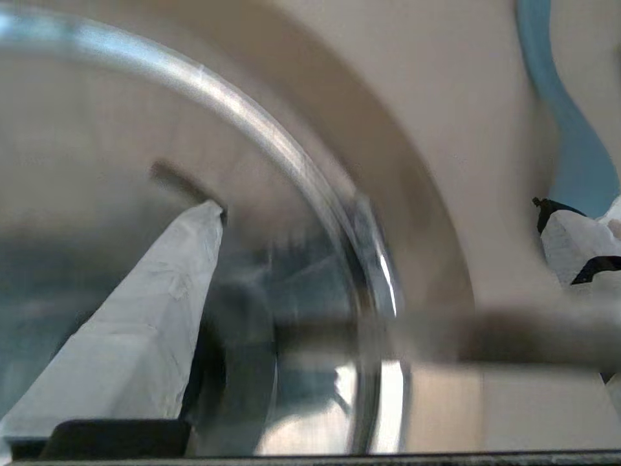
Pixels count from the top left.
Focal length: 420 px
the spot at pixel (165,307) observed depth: 85 mm
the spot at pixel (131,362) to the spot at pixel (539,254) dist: 180 mm
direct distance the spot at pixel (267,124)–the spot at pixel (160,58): 41 mm
